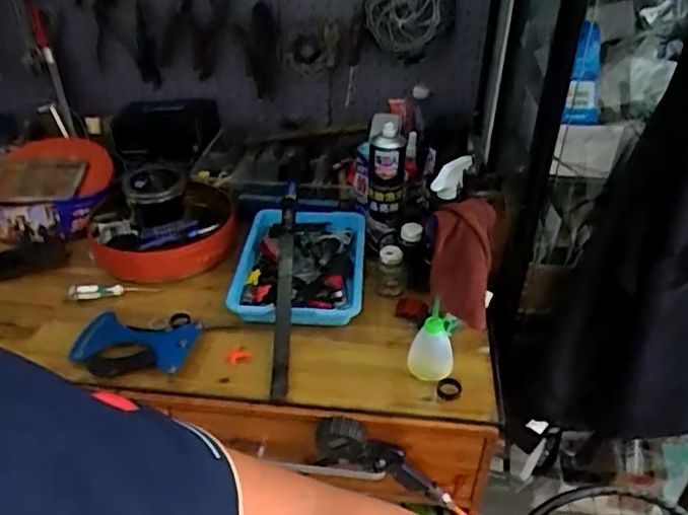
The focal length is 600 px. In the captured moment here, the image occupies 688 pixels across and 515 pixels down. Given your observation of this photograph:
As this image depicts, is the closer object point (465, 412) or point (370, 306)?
point (465, 412)

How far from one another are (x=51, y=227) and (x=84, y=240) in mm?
66

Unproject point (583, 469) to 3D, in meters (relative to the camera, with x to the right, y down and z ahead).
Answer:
(0.576, 0.510, 1.450)

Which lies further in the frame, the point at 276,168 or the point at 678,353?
the point at 276,168

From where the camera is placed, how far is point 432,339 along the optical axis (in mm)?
927

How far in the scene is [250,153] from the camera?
1493 millimetres

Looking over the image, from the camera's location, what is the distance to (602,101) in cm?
106.3

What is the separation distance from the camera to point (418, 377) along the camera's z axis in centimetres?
96.6

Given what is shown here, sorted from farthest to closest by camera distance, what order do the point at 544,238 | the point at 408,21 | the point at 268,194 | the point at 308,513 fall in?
the point at 408,21 > the point at 268,194 > the point at 544,238 > the point at 308,513

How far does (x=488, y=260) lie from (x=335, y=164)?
2.158 feet

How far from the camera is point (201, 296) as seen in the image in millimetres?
1099

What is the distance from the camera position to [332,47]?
1.623 m

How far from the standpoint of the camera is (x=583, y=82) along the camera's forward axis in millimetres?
900

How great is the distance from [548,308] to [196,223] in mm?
715

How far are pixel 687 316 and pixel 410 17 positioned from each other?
96.7 cm

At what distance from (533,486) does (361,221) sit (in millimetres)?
778

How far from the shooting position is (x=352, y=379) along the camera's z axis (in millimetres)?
945

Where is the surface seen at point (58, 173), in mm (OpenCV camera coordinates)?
(-595, -174, 1259)

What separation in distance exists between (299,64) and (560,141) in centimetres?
95.5

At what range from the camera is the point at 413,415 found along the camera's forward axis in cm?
90.8

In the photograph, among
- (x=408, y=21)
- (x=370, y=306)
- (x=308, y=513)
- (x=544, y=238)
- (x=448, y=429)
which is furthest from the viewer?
(x=408, y=21)

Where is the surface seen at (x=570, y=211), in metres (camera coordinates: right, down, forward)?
(0.383, -0.078, 1.022)

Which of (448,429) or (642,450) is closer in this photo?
(448,429)
